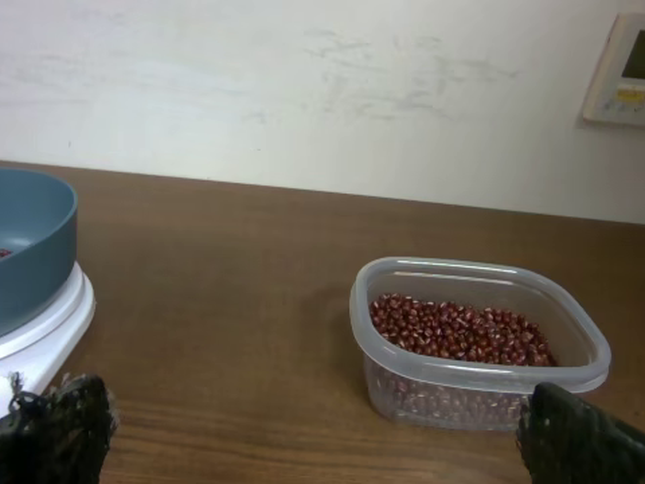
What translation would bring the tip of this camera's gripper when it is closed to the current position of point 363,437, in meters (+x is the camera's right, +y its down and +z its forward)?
(0.027, 0.093, 0.189)

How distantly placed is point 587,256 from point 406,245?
23.2cm

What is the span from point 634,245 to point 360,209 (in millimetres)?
370

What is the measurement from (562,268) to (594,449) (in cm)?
49.1

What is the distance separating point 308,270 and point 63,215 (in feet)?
0.73

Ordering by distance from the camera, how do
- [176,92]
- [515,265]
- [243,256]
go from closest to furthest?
1. [243,256]
2. [515,265]
3. [176,92]

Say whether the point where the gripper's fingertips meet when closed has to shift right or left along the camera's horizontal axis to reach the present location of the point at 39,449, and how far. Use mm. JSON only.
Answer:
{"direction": "left", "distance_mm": 47}

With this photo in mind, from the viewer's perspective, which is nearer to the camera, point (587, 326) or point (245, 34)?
point (587, 326)

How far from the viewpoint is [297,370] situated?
32.9 centimetres

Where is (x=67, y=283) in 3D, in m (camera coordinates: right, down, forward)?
(-0.188, 0.030, 0.319)

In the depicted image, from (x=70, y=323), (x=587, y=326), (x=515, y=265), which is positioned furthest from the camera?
(x=515, y=265)

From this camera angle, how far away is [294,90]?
55.9 centimetres

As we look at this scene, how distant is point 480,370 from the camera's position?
0.24 meters

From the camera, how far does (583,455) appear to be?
7.6 cm

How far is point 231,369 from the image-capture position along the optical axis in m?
0.32

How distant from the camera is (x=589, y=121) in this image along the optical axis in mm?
575

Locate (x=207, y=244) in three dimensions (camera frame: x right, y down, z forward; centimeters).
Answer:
(-12.4, 0.2, 47.1)

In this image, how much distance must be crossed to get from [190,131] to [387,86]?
0.879ft

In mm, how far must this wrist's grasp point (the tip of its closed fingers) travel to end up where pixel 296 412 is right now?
218

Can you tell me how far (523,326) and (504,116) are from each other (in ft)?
1.12

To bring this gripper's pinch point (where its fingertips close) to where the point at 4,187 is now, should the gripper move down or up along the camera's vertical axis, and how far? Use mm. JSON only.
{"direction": "up", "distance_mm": 78}

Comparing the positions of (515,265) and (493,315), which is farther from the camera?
(515,265)

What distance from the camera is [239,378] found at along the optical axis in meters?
0.32

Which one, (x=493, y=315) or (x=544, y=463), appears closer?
(x=544, y=463)

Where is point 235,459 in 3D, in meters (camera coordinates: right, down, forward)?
(-0.052, 0.131, 0.262)

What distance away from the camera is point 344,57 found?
0.54 meters

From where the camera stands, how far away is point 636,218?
642mm
